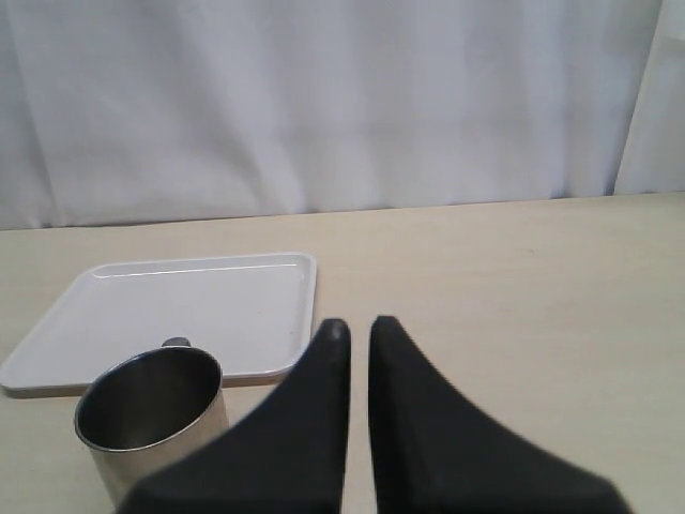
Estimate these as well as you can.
Please tell me the depth of the empty mug located at (150,417) as seen from the camera. Use millimetres. Reply in plain English.
=> I'd estimate 355 millimeters.
Say whether point (164,322) is located less than 200 millimeters from the camera that shot this. (Y/N)
=> N
Which is the more distant of point (178,381) and point (648,35)? Reply in plain English.
=> That would be point (648,35).
Tell which is farther away: point (397,317) or point (485,112). Reply in plain English.
=> Looks like point (485,112).
Does point (262,239) appear deeper in the image than point (404,287)? (Y/N)
=> Y
